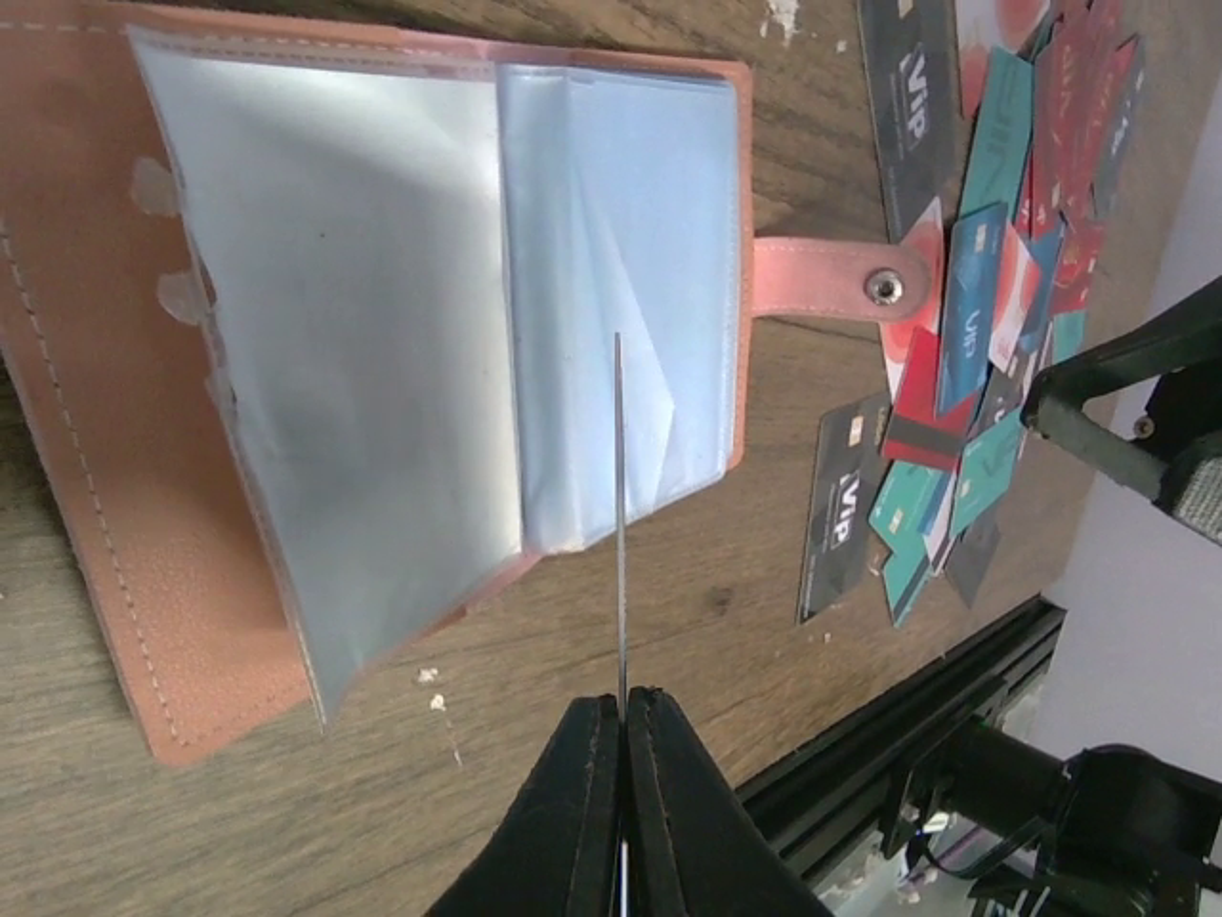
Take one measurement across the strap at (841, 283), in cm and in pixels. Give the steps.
Actual size ≈ 2.1 cm
Edges: (840, 318), (844, 241)
Size in pixels = √((844 - 840)² + (318 - 241)²) = 77 px
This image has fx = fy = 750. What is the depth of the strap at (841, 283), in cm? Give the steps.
Depth = focal length · actual size / size in pixels = 750 · 2.1 / 77 = 20.5 cm
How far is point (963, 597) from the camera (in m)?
0.459
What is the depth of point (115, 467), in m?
0.100
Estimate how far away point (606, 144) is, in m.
0.144
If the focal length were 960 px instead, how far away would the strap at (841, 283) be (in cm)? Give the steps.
Depth = focal length · actual size / size in pixels = 960 · 2.1 / 77 = 26.2 cm
